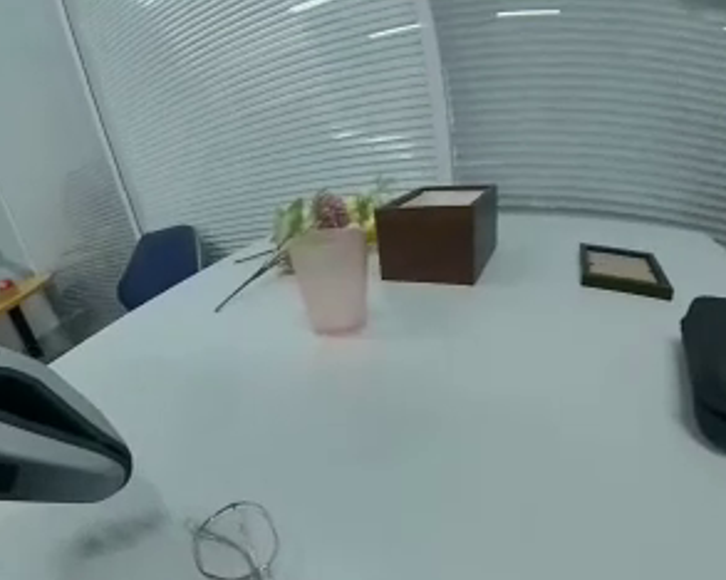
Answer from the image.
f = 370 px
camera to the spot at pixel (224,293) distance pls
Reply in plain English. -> In this image, the depth of the spot at pixel (224,293) is roughly 0.60 m.
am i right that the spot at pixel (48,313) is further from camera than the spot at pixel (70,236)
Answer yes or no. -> Yes
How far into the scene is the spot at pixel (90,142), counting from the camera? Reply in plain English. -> The spot at pixel (90,142) lies at roughly 1.25 m from the camera.
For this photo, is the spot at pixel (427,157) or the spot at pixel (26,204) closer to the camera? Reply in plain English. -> The spot at pixel (427,157) and the spot at pixel (26,204) differ in depth, and the closer of them is the spot at pixel (427,157).
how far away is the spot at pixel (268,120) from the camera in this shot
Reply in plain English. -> The camera depth at the spot at pixel (268,120) is 1.02 m.
